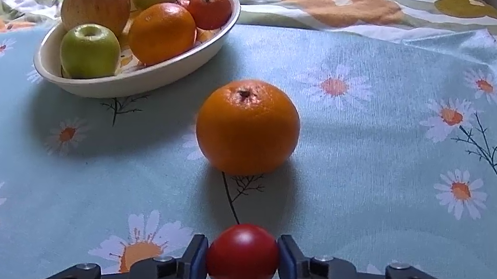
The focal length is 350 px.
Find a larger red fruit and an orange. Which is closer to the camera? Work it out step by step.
Larger red fruit: pixel (244, 256), depth ≈ 12.9 cm
Orange: pixel (247, 122), depth ≈ 19.0 cm
Comparison: 12.9 < 19.0
Closer to the camera: larger red fruit
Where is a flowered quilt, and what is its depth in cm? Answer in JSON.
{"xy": [442, 175], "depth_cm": 20.8}
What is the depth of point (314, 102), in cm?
26.0
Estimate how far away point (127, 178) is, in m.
0.225
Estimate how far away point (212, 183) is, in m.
0.219
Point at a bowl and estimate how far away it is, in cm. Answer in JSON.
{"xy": [137, 80], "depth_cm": 25.0}
